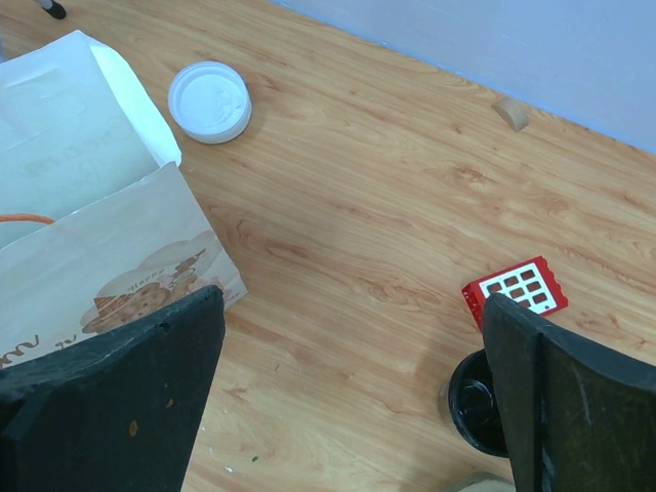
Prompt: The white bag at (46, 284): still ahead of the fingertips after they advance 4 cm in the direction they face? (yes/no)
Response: Yes.

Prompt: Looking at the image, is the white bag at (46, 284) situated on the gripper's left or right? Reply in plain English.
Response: Left, no doubt.

